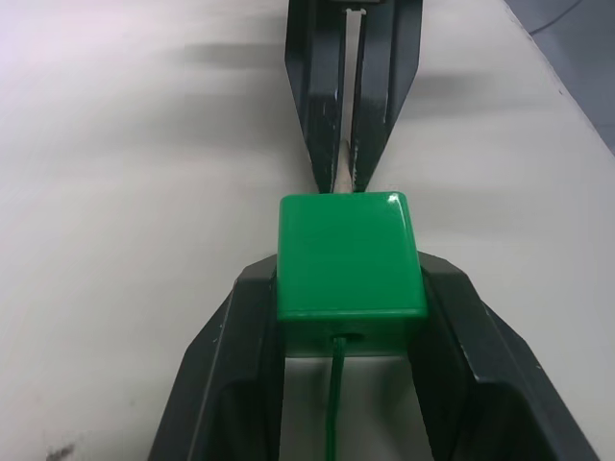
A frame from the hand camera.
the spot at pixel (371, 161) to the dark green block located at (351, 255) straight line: 37 millimetres
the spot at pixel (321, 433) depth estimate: 80 millimetres
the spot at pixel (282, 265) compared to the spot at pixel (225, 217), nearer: The spot at pixel (282, 265)
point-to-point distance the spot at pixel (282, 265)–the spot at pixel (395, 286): 22 millimetres
